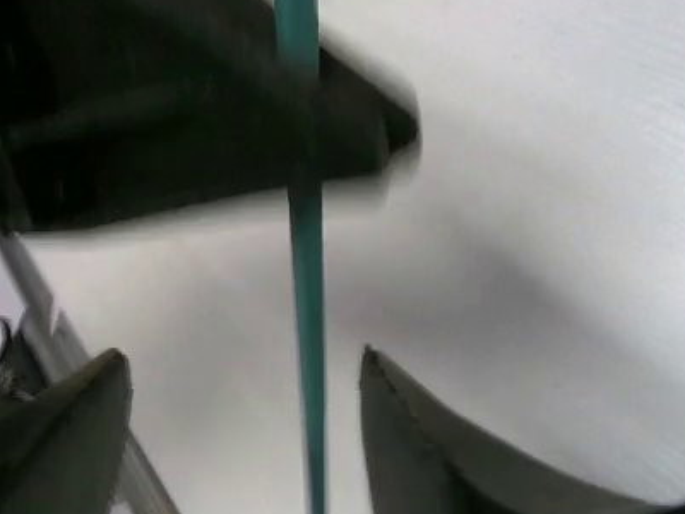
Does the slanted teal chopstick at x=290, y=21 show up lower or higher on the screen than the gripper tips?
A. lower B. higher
B

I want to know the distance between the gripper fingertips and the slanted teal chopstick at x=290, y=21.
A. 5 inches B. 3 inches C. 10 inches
B

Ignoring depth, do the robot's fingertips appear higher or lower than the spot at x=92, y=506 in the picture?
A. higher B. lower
A

